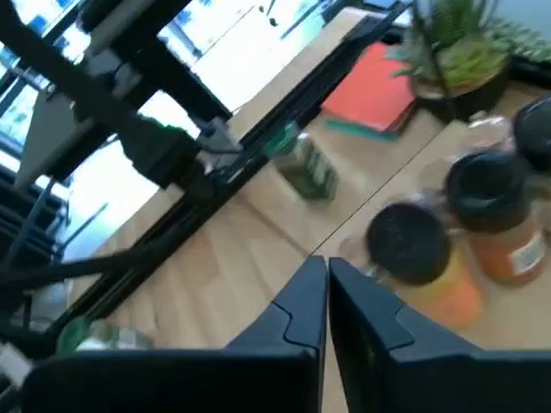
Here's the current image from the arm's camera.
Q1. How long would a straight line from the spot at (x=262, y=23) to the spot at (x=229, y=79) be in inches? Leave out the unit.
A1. 23

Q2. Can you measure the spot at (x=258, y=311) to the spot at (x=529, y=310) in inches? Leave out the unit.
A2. 11

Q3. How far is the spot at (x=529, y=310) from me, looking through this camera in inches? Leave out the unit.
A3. 10

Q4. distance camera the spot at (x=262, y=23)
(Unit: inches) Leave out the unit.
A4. 113

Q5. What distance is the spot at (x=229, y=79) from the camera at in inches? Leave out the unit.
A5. 104

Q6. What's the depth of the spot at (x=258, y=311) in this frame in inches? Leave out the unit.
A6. 17

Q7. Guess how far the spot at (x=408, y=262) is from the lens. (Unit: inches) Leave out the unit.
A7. 8

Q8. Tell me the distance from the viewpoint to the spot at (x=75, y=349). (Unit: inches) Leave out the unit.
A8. 17

